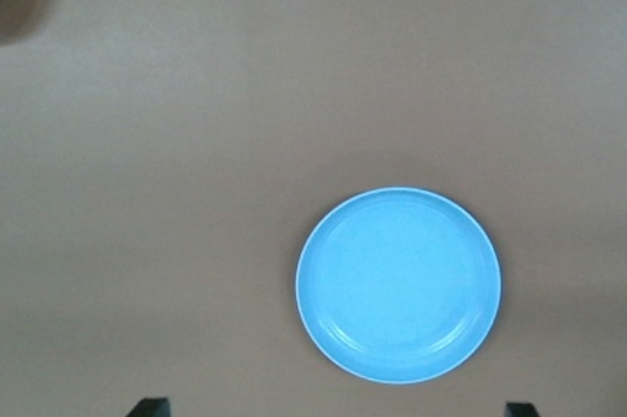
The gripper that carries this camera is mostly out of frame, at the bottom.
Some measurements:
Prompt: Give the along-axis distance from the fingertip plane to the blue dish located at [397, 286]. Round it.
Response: It's 40 cm.

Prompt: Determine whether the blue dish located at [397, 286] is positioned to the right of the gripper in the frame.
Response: yep

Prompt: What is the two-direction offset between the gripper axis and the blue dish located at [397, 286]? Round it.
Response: It's 3 cm right and 6 cm down in the gripper's frame.

